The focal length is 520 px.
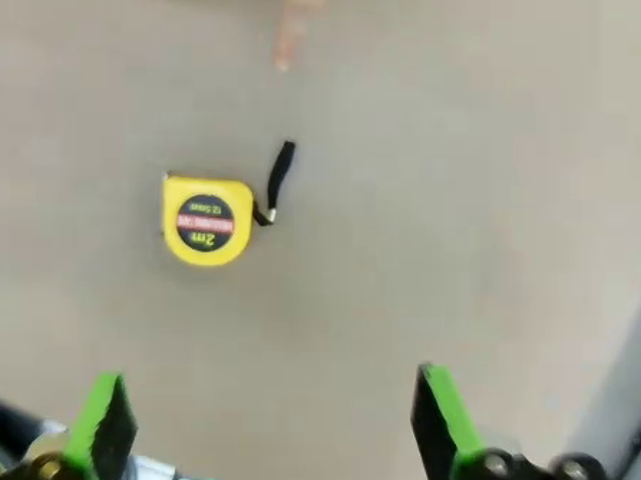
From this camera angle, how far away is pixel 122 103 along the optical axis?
33.4 centimetres

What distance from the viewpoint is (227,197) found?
0.33 m

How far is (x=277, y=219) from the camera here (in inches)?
14.23

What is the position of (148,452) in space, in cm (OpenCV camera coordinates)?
(-13.7, 17.5, 38.6)

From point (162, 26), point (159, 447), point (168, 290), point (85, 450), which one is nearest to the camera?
point (85, 450)

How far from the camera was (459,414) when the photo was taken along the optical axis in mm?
111

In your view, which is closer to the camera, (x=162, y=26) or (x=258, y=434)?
(x=162, y=26)

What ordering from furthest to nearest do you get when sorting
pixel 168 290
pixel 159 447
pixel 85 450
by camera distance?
pixel 159 447, pixel 168 290, pixel 85 450

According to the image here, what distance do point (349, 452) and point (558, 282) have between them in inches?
8.66

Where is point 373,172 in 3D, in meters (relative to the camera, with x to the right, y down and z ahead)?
(0.038, -0.047, 0.364)

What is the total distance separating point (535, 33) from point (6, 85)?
40.1cm

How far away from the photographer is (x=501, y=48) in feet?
1.17

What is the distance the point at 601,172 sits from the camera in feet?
1.27

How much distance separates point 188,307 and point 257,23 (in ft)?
0.68

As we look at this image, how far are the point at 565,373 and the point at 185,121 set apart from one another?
1.237 feet

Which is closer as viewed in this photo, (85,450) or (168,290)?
(85,450)

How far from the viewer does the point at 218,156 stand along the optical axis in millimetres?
349

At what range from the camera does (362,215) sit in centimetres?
36.8

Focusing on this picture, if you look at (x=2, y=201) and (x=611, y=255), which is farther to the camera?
(x=611, y=255)

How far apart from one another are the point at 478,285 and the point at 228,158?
210 mm

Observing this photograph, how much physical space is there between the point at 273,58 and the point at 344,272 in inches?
6.28

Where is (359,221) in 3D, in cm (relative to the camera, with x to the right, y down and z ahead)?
(2.8, -1.3, 36.9)

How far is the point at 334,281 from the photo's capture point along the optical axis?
37.5 centimetres
